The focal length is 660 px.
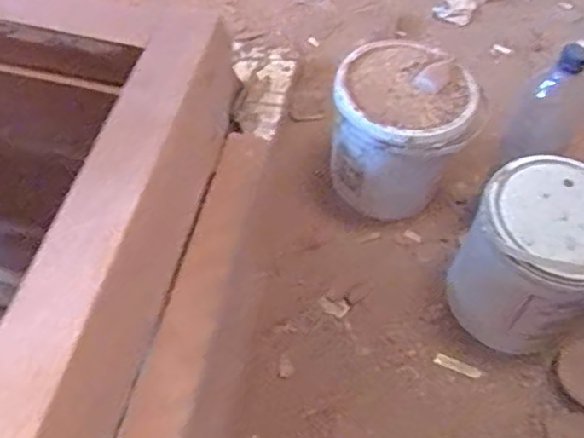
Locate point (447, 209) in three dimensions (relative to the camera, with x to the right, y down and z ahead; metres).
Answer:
(0.242, -0.015, 1.028)

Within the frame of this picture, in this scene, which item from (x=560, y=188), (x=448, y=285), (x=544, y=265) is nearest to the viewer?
(x=544, y=265)

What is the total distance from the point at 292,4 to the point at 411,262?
687 millimetres

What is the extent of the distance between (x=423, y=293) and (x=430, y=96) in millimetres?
276

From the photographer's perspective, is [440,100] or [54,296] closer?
[54,296]

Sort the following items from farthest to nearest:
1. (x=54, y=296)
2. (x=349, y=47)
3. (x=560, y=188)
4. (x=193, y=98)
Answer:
(x=349, y=47) → (x=560, y=188) → (x=193, y=98) → (x=54, y=296)

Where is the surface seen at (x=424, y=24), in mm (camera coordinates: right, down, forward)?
(277, -407, 1379)

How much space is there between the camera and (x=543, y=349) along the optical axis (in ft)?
2.838

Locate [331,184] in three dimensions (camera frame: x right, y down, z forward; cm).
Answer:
(6.4, -5.6, 107.6)

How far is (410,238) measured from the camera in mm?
993

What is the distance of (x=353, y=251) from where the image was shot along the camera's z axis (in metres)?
0.983

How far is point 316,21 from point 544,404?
33.30 inches

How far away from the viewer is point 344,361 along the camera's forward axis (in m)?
0.876

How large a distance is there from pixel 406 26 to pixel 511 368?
2.652 feet

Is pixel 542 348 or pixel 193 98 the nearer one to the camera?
pixel 193 98

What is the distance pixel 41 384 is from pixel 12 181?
0.347 meters

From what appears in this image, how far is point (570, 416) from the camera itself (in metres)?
0.837

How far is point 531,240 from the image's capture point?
0.764 meters

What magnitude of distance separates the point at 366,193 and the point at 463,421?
344 millimetres

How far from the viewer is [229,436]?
796 millimetres

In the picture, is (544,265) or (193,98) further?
(544,265)

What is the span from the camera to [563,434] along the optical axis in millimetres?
824

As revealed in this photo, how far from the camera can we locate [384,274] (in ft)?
3.117
